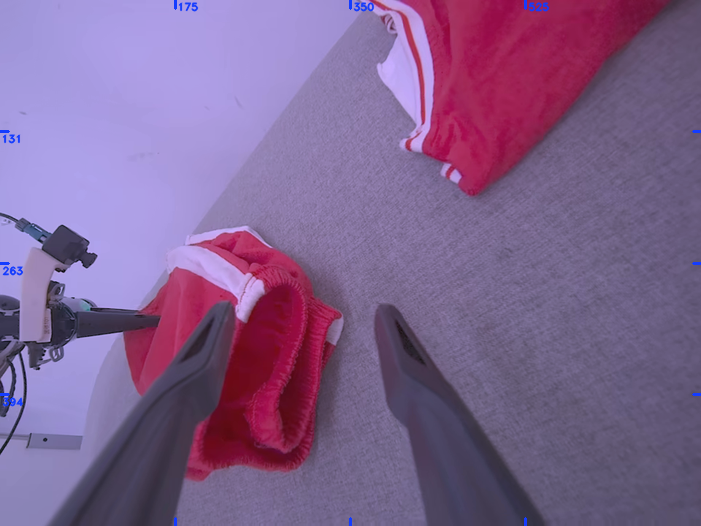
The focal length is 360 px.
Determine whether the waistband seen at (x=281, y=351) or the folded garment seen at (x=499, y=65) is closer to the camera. The folded garment.
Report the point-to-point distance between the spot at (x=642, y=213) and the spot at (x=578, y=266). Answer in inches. Approx. 1.0 inches.
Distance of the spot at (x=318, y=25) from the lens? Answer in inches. Approx. 18.1 inches.
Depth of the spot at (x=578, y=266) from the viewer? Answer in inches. Approx. 5.2 inches.
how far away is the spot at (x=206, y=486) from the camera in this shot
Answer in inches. Approx. 9.8 inches.
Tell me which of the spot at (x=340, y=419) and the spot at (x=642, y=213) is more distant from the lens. The spot at (x=340, y=419).
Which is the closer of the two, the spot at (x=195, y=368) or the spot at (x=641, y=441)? The spot at (x=195, y=368).
